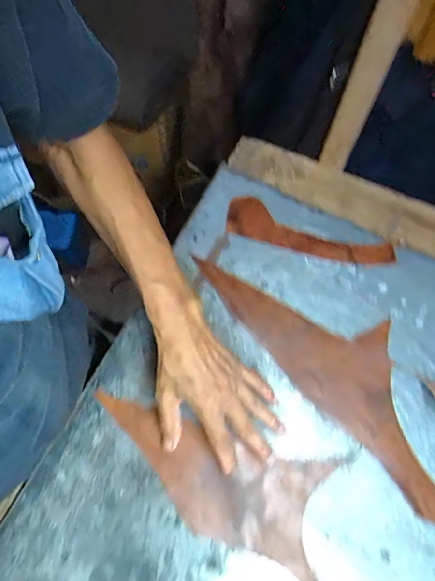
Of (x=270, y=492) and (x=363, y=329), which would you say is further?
(x=363, y=329)

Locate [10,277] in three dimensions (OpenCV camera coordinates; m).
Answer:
(-0.132, -0.008, 0.243)

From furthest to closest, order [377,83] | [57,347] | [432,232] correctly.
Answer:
[432,232]
[377,83]
[57,347]

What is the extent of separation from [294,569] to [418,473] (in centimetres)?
16.4

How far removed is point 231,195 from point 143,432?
0.322 meters

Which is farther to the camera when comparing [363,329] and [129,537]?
[363,329]

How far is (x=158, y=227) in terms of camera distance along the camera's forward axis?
15.08 inches

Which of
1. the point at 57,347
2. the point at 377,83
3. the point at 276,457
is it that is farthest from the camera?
the point at 377,83

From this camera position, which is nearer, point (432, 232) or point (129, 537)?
point (129, 537)

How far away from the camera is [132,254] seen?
1.201ft

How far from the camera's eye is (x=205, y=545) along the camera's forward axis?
36.6 centimetres

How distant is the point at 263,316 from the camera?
461mm

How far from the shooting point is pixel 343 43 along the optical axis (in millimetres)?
417

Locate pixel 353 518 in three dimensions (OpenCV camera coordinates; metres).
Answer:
(0.139, 0.234, 0.382)

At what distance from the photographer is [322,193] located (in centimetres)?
54.1

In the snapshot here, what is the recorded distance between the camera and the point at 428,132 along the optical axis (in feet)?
1.281

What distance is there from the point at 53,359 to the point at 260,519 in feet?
0.833

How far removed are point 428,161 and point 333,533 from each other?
1.402ft

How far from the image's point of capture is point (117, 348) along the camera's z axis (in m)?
0.441

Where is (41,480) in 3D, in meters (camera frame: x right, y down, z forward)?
(-0.175, 0.189, 0.377)

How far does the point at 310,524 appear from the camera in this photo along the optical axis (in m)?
0.385

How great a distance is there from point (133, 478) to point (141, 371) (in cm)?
11.0

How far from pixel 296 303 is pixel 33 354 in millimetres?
300
